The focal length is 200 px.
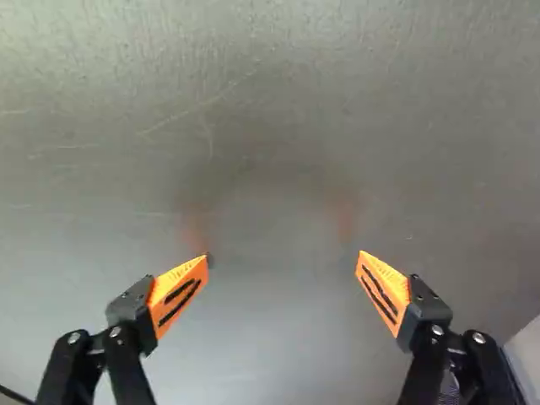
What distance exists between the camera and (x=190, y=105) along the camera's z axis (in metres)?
0.12

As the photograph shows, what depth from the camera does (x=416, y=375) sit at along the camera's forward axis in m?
0.08

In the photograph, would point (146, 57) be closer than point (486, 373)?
No

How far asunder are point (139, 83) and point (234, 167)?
0.241ft

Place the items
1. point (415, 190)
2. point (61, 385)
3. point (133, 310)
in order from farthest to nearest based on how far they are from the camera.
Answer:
point (415, 190) > point (133, 310) > point (61, 385)

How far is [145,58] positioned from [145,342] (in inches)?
6.29

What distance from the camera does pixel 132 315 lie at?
102mm

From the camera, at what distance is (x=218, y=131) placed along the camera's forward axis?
131 millimetres

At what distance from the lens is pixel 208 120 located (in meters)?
0.13

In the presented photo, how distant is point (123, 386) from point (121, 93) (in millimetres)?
151

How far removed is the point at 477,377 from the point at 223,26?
0.21 metres

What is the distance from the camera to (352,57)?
0.379 ft

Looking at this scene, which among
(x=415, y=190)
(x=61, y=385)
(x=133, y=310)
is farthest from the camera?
(x=415, y=190)

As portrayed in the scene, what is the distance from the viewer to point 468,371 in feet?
0.31

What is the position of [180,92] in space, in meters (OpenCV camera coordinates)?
(-0.058, -0.072, 0.122)

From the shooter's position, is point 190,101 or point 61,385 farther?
point 190,101

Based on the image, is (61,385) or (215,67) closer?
(61,385)

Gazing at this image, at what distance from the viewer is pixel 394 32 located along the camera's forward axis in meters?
0.11

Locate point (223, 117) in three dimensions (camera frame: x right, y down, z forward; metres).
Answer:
(-0.034, -0.060, 0.129)

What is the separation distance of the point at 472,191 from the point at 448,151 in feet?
0.15

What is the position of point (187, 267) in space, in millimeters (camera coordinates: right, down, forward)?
(-65, 42, 147)

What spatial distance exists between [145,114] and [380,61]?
0.482ft

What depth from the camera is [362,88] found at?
0.403ft
